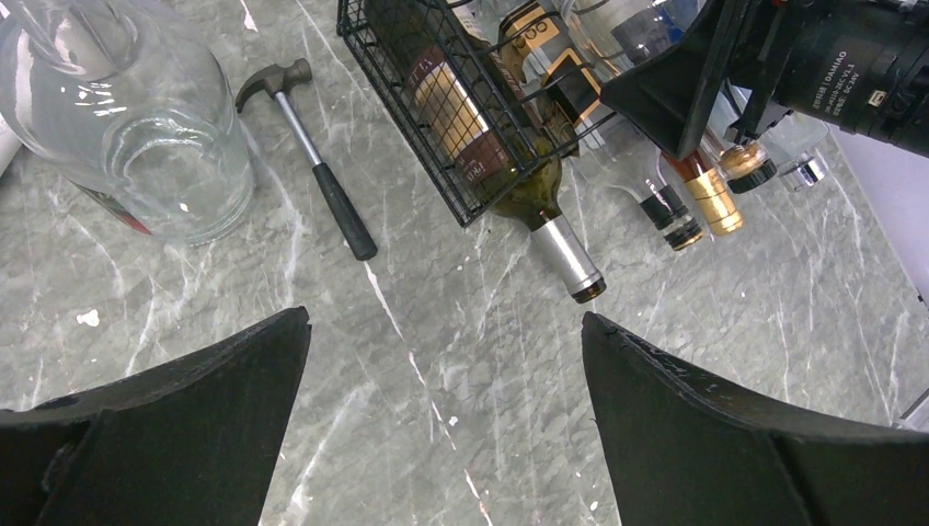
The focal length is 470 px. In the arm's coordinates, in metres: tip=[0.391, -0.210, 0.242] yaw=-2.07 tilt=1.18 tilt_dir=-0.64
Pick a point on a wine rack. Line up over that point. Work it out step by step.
Wine rack: at (472, 59)
Where the gripper would land: (360, 365)
Gap right in the picture ≈ 0.053 m
Gap up in the picture ≈ 0.208 m
Picture right, in the arm's axes = (cos(yaw), sin(yaw)) = (cos(-2.07), sin(-2.07)) = (-0.479, -0.878)
Picture up, in the arm's axes = (-sin(yaw), cos(yaw)) = (0.878, -0.479)
Move = gap right × picture right + gap up × picture up = 0.053 × (-0.479, -0.878) + 0.208 × (0.878, -0.479) = (0.157, -0.146) m
Goal = tip + move = (0.391, -0.210) + (0.157, -0.146) = (0.548, -0.356) m
Length of the move = √(0.157² + (-0.146)²) = 0.214 m
Lined up before moving (within 0.02 m)? 0.214 ≥ 0.02, so no
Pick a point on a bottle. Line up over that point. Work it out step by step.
Bottle: at (449, 92)
Where the gripper would land: (360, 365)
Gap right in the picture ≈ 0.041 m
Gap up in the picture ≈ 0.190 m
Picture right, in the arm's axes = (cos(yaw), sin(yaw)) = (cos(-2.07), sin(-2.07)) = (-0.479, -0.878)
Picture up, in the arm's axes = (-sin(yaw), cos(yaw)) = (0.878, -0.479)
Move = gap right × picture right + gap up × picture up = 0.041 × (-0.479, -0.878) + 0.190 × (0.878, -0.479) = (0.147, -0.127) m
Goal = tip + move = (0.391, -0.210) + (0.147, -0.127) = (0.538, -0.337) m
Length of the move = √(0.147² + (-0.127)²) = 0.194 m
Lined up before moving (within 0.02 m)? 0.194 ≥ 0.02, so no
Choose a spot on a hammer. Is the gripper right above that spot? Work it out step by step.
Hammer: at (275, 79)
Where the gripper would land: (360, 365)
Gap right in the picture ≈ -0.082 m
Gap up in the picture ≈ 0.211 m
Picture right, in the arm's axes = (cos(yaw), sin(yaw)) = (cos(-2.07), sin(-2.07)) = (-0.479, -0.878)
Picture up, in the arm's axes = (-sin(yaw), cos(yaw)) = (0.878, -0.479)
Move = gap right × picture right + gap up × picture up = -0.082 × (-0.479, -0.878) + 0.211 × (0.878, -0.479) = (0.225, -0.029) m
Goal = tip + move = (0.391, -0.210) + (0.225, -0.029) = (0.616, -0.239) m
Length of the move = √(0.225² + (-0.029)²) = 0.227 m
Lined up (within 0.02 m)? 0.227 ≥ 0.02, so no
